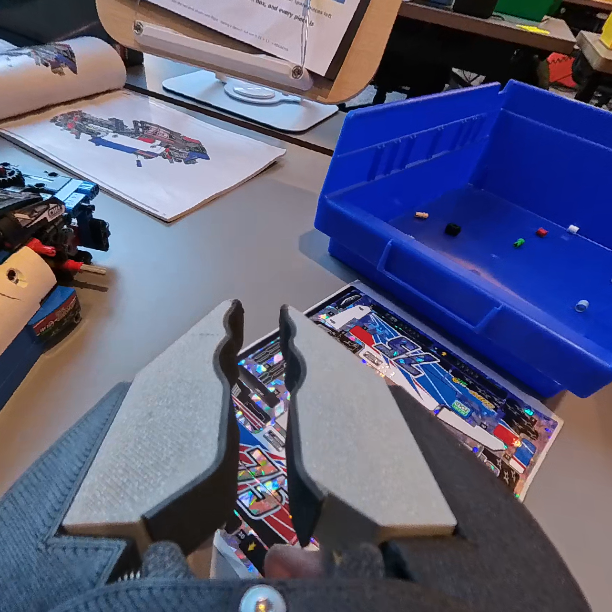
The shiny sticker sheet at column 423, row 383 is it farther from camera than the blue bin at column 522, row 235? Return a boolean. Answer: false
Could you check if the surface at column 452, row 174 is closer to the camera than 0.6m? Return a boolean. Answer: true
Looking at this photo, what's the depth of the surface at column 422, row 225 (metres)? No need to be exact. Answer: 0.40m
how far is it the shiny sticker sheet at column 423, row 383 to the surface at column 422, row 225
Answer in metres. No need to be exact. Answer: 0.20m
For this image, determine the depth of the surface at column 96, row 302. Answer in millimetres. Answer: 234mm
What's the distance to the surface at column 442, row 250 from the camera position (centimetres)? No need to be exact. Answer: 37cm
